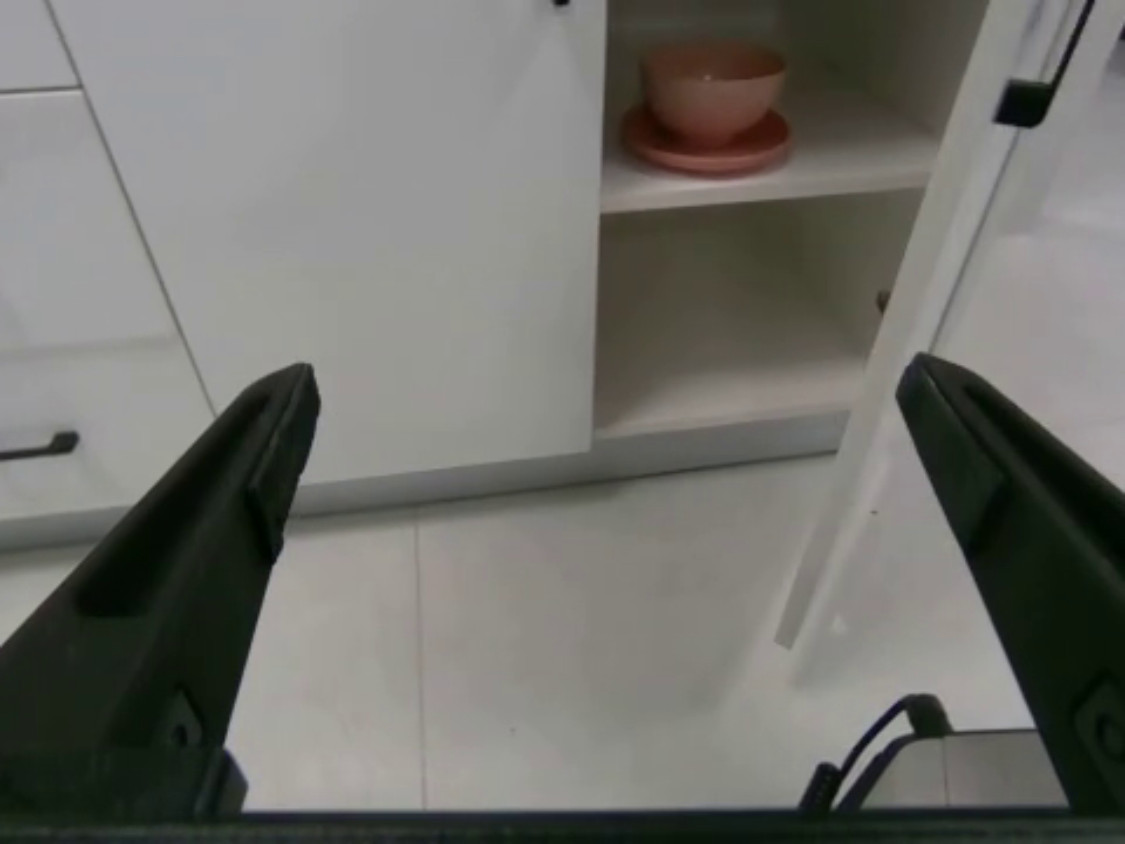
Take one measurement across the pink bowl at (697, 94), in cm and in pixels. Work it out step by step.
Actual span ≈ 12.3 cm
Endpoints: (645, 94), (776, 94)
Span in pixels = 776 - 645 = 131 px
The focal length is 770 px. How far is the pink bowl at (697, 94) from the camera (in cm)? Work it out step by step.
Depth = focal length * actual span / span in pixels = 770 * 12.3 / 131 = 72.3 cm
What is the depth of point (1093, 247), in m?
1.433
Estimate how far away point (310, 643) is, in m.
0.798
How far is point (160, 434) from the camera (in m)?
0.751
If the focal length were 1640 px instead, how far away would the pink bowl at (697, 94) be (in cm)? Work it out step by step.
Depth = focal length * actual span / span in pixels = 1640 * 12.3 / 131 = 154.0 cm
